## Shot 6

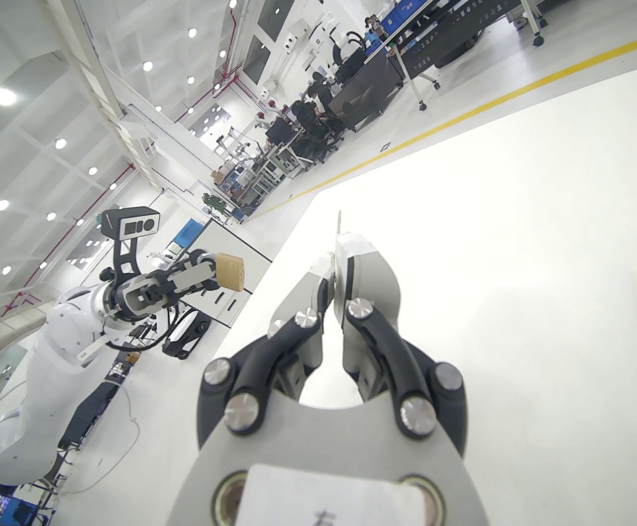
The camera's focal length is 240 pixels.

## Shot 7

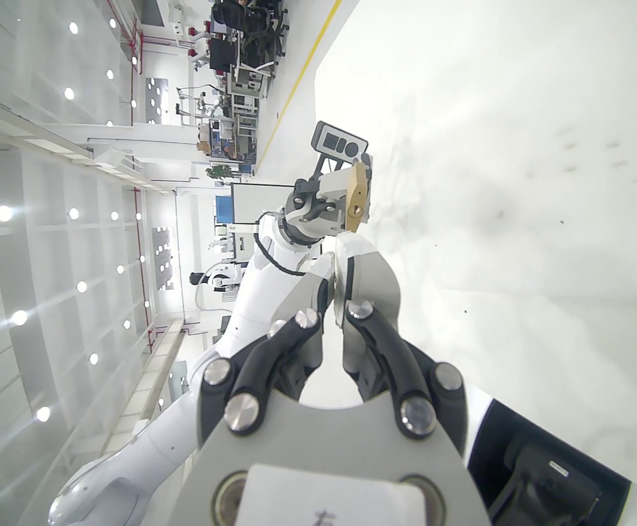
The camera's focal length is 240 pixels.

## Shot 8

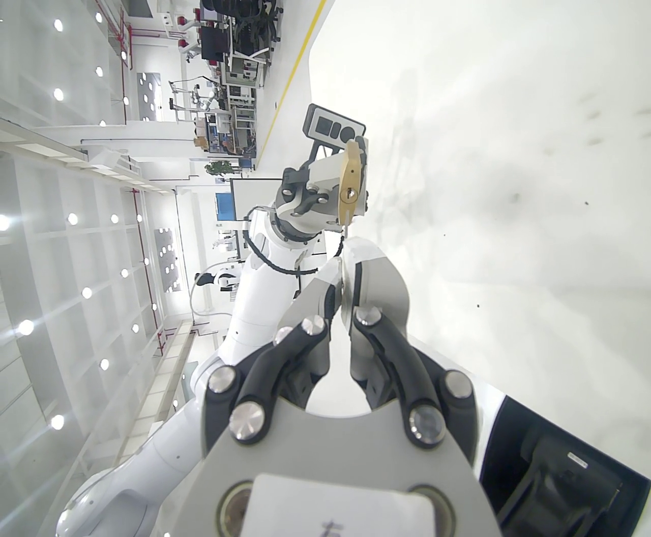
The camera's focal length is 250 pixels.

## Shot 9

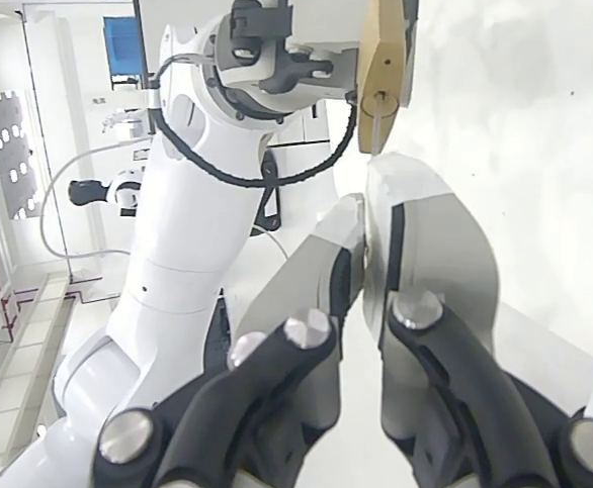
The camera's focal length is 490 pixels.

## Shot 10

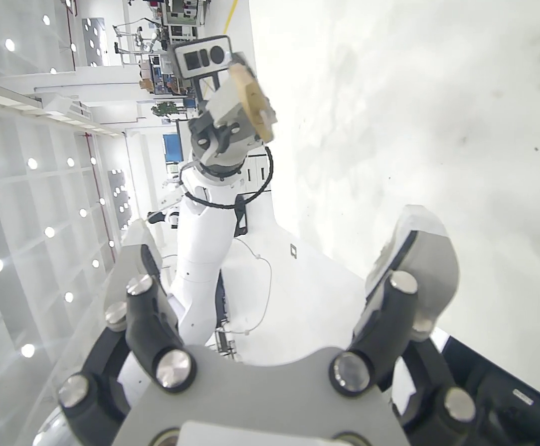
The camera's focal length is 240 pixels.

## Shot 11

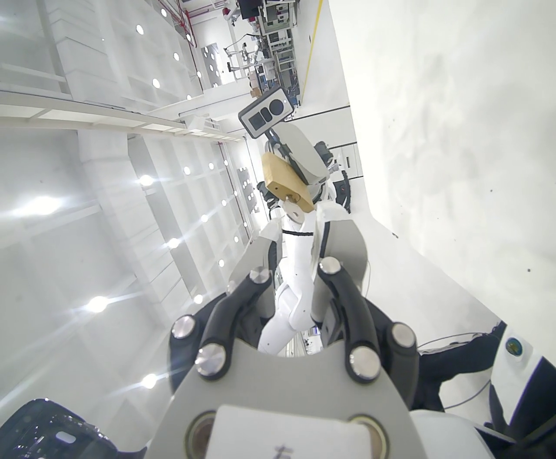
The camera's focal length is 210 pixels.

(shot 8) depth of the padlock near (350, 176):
0.149 m
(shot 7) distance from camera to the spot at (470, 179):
0.240 m
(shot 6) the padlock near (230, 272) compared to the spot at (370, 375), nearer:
The spot at (370, 375)
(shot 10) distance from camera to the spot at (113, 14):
5.019 m
